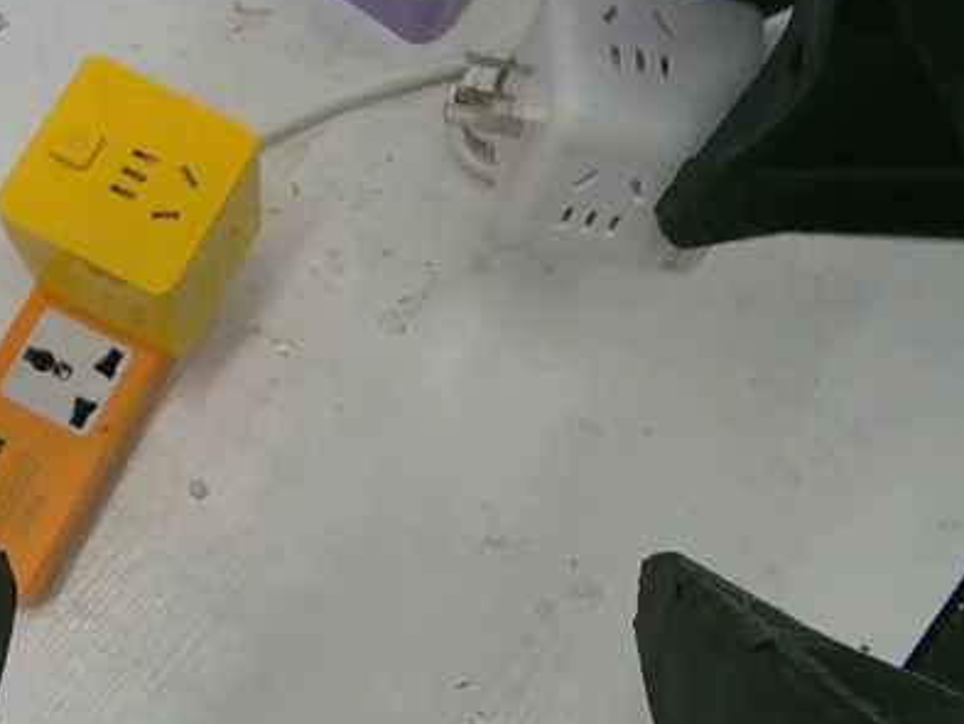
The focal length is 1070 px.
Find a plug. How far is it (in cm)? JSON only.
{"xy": [128, 202], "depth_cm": 30.4}
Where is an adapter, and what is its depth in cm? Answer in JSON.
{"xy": [55, 411], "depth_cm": 35.2}
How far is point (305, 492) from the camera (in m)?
0.38
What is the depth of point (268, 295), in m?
0.40
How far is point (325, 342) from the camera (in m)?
0.40
